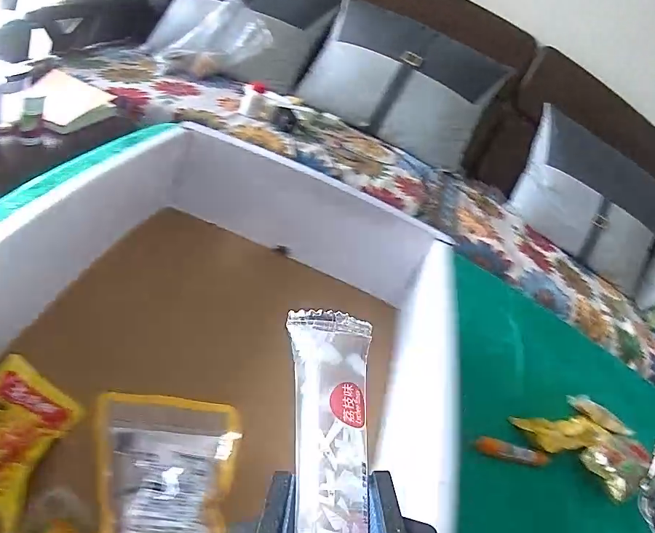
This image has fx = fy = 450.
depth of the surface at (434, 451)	233 mm
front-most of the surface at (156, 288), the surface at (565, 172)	the surface at (156, 288)
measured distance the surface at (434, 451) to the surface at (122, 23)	1766 mm
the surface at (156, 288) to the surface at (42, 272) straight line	114 mm
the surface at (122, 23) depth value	1388 mm
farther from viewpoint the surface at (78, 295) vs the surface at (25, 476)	the surface at (78, 295)
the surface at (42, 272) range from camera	295 mm
